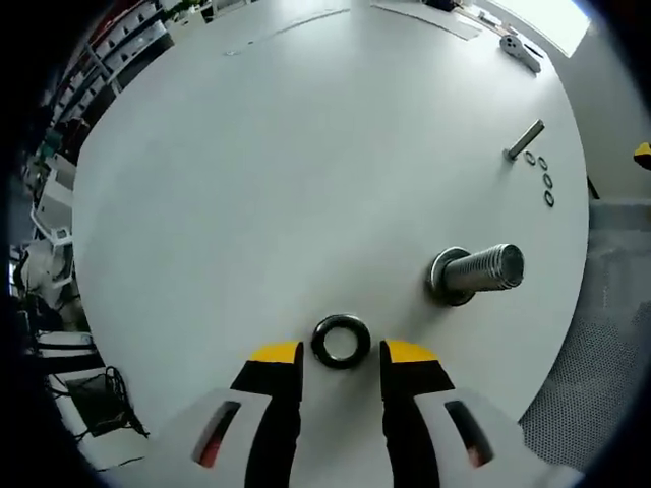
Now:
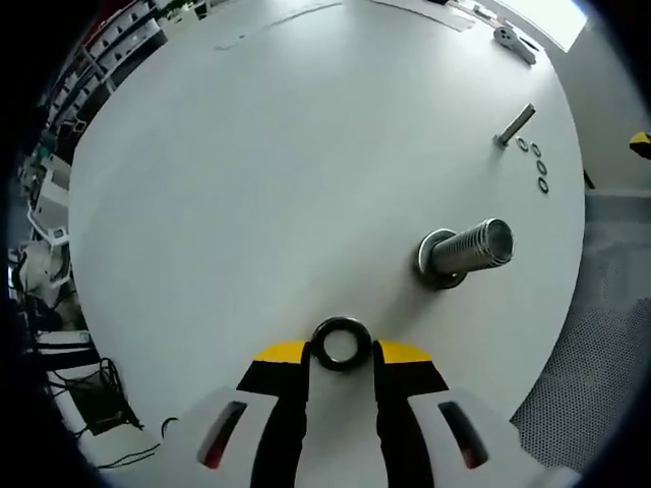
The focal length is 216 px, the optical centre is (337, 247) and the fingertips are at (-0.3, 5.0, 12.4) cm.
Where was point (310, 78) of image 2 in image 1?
[319, 87]
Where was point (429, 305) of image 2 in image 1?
[437, 320]
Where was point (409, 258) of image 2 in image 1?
[421, 275]
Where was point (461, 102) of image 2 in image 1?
[470, 113]
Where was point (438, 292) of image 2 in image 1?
[447, 308]
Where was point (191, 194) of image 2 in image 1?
[198, 201]
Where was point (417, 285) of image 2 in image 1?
[427, 300]
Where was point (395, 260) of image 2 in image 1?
[405, 274]
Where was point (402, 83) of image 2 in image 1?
[411, 94]
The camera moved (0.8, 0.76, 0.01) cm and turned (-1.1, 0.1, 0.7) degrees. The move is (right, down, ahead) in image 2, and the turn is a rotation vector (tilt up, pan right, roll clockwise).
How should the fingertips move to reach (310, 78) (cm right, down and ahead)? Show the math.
Same point in image 1: (319, 87)
Lens distortion: too large to triangulate
Estimated depth ≈ 16.9 cm
Right of the camera ≈ -2.8 cm
Down from the camera ≈ -17.3 cm
From the fingertips = (right, down, depth) - fingertips = (-2.8, -17.3, 16.9) - (-0.3, 5.0, 12.4) = (-2.5, -22.3, 4.5) cm
If I closed now, would that point be between the fingertips? no
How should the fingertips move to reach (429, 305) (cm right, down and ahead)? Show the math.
Same point in image 1: (437, 320)
Lens distortion: too large to triangulate
Estimated depth ≈ 13.0 cm
Right of the camera ≈ 6.1 cm
Down from the camera ≈ 3.8 cm
From the fingertips = (right, down, depth) - fingertips = (6.1, 3.8, 13.0) - (-0.3, 5.0, 12.4) = (6.4, -1.2, 0.6) cm
If I closed now, would that point be between the fingertips? no
